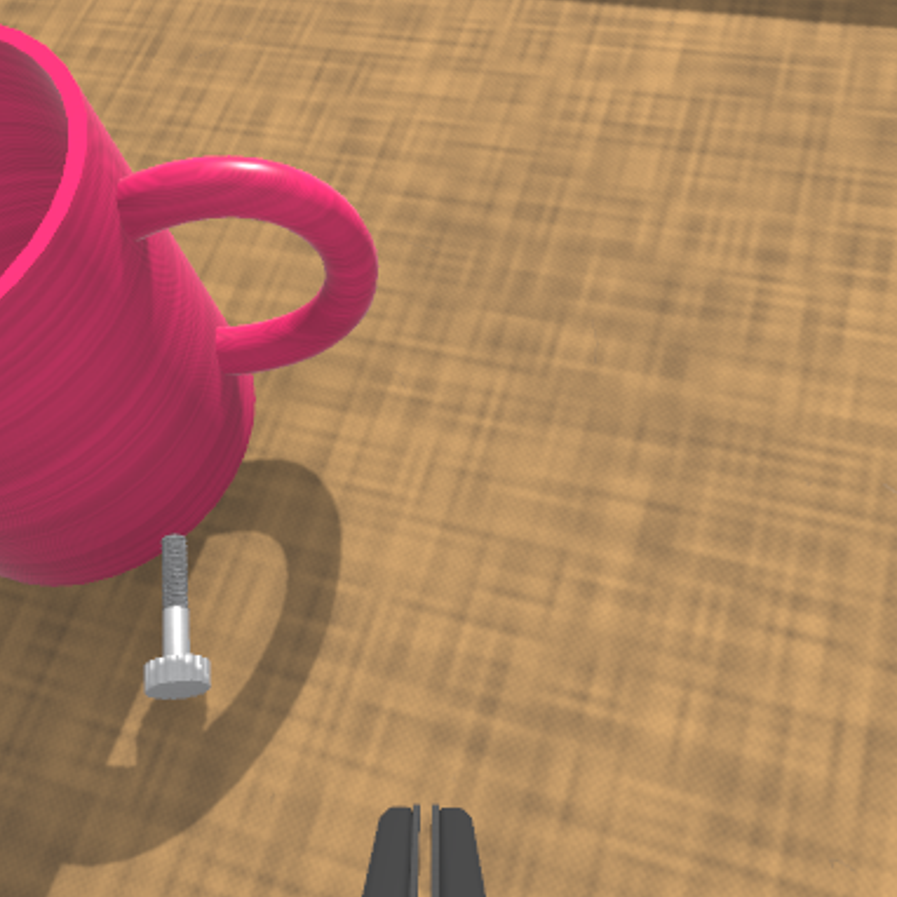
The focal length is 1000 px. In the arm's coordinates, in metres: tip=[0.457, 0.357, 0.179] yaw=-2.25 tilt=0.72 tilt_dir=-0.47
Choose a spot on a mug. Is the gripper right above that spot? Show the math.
Mug: at (55, 358)
Going straight down, the gripper lands at: (513, 880)
Error right in the image ≈ -0.064 m
Error up in the image ≈ 0.070 m
Image right, in the arm's axes = (cos(yaw), sin(yaw)) = (cos(-2.25), sin(-2.25)) = (-0.628, -0.778)
Image up, in the arm's axes = (-sin(yaw), cos(yaw)) = (0.778, -0.628)
Move = error right · image right + error up · image up = -0.064 · (-0.628, -0.778) + 0.070 · (0.778, -0.628) = (0.095, 0.006) m
Target = tip + move = (0.457, 0.357) + (0.095, 0.006) = (0.552, 0.363) m
Length of the move = √(0.095² + 0.006²) = 0.095 m
Lined up (within 0.02 m)? 0.095 ≥ 0.02, so no
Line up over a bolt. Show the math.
Bolt: at (177, 632)
Going straight down, the gripper lands at: (513, 880)
Error right in the image ≈ -0.063 m
Error up in the image ≈ 0.043 m
Image right, in the arm's axes = (cos(yaw), sin(yaw)) = (cos(-2.25), sin(-2.25)) = (-0.628, -0.778)
Image up, in the arm's axes = (-sin(yaw), cos(yaw)) = (0.778, -0.628)
Move = error right · image right + error up · image up = -0.063 · (-0.628, -0.778) + 0.043 · (0.778, -0.628) = (0.073, 0.022) m
Target = tip + move = (0.457, 0.357) + (0.073, 0.022) = (0.530, 0.379) m
Length of the move = √(0.073² + 0.022²) = 0.076 m
Lined up to begin with (within 0.02 m)? 0.076 ≥ 0.02, so no
